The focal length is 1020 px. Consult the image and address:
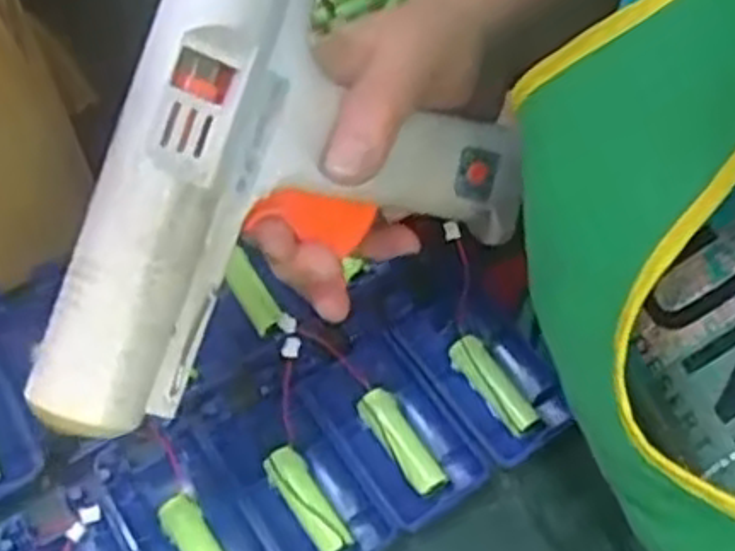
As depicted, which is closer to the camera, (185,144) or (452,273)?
(185,144)

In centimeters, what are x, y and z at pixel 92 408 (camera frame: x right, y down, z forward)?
(-9.1, 4.4, 34.3)

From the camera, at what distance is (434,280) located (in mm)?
460

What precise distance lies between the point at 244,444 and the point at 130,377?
0.332 feet

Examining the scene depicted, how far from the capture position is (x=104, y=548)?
42.2cm

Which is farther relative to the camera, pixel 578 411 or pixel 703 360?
pixel 578 411

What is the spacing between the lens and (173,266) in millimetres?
343

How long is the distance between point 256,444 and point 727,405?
0.208 meters

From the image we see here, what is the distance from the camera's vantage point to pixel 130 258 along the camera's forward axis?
13.35 inches

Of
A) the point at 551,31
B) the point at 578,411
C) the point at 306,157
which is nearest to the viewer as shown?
the point at 578,411

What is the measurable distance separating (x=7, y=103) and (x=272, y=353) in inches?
5.94

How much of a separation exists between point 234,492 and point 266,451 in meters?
0.021

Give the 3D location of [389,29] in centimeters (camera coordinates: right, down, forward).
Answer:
(0.8, -9.2, 38.1)

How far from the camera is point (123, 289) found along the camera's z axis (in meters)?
0.339

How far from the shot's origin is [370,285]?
18.02 inches

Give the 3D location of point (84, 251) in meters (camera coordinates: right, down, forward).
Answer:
(-0.094, -0.008, 0.344)

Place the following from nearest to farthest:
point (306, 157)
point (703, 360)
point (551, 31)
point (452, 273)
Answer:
1. point (703, 360)
2. point (306, 157)
3. point (551, 31)
4. point (452, 273)

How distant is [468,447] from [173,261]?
155 mm

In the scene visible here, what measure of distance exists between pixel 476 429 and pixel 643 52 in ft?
0.595

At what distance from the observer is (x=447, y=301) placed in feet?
1.497

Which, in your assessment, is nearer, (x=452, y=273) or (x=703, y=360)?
(x=703, y=360)

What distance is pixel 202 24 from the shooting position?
332mm

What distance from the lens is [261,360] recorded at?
0.453 m
